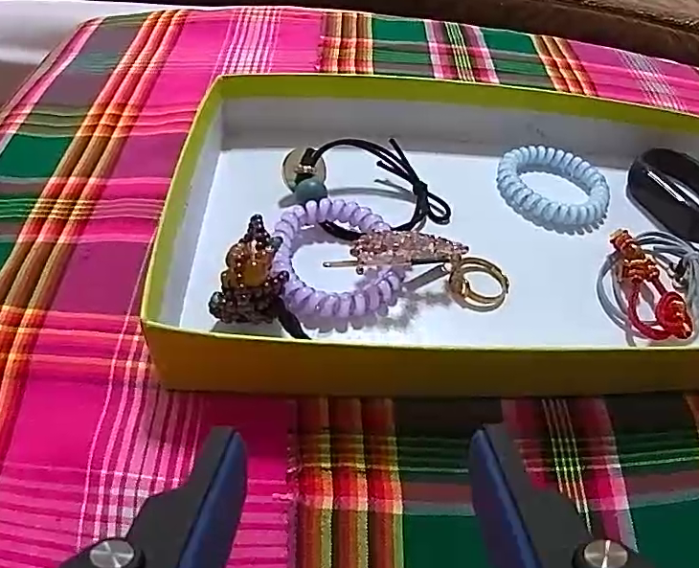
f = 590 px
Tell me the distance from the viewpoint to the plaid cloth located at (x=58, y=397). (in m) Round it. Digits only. 0.18
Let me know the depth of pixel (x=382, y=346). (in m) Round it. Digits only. 0.16
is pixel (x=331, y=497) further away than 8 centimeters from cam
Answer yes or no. yes
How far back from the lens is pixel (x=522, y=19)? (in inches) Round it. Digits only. 19
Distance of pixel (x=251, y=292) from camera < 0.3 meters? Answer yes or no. yes
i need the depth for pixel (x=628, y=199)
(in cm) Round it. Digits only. 27
